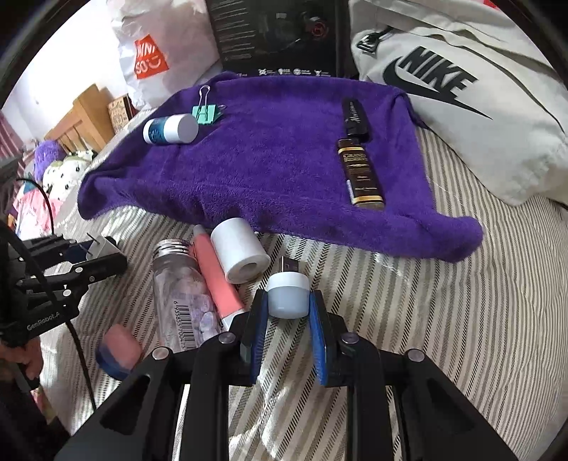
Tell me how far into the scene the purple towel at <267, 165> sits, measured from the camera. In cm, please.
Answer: roughly 18.5 centimeters
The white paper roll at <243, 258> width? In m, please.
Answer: roughly 0.026 meters
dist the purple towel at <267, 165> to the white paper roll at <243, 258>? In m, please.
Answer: roughly 0.102 meters
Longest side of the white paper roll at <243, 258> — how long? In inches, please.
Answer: roughly 1.6 inches
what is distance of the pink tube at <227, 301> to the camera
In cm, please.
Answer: roughly 12.3 centimeters
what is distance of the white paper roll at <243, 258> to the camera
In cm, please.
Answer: roughly 11.7 centimeters
